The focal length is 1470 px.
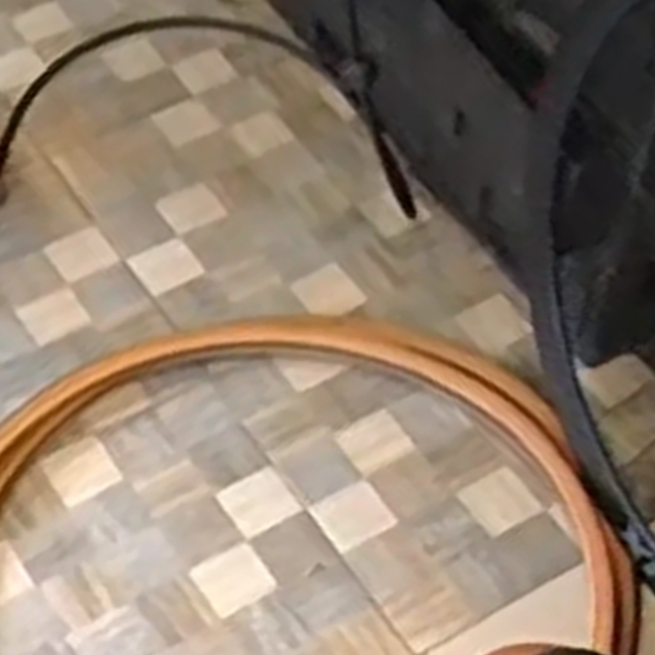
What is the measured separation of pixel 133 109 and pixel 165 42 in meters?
0.131

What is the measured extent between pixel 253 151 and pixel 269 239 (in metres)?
0.164

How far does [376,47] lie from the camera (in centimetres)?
162.7

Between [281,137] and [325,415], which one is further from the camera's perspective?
[281,137]

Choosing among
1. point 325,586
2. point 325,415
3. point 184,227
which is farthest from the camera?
point 184,227

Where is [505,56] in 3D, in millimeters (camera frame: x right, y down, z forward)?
(169, -254, 1427)

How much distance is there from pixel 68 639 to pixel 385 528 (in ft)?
1.032

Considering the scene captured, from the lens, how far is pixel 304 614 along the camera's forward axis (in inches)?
53.05

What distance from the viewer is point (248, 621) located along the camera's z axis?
1.347m

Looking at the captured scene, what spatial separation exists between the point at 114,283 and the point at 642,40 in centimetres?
64.8

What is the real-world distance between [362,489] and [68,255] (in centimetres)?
44.8

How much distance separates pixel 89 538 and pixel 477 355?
438 millimetres

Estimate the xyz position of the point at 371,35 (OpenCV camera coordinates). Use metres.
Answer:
(0.048, -0.309, 1.625)

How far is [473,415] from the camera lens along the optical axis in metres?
1.478

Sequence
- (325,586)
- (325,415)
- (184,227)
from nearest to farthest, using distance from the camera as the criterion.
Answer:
(325,586) < (325,415) < (184,227)

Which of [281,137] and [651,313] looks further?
[281,137]

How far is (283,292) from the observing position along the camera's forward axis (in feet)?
5.344

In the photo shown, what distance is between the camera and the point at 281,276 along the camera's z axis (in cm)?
164.1

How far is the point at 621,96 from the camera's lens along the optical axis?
1.344 meters

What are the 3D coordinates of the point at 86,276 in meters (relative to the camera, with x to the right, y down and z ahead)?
(-0.260, -0.053, 1.636)

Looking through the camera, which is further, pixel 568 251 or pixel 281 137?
pixel 281 137

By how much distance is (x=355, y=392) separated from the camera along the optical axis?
152.4 cm

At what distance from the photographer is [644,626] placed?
131.2 centimetres
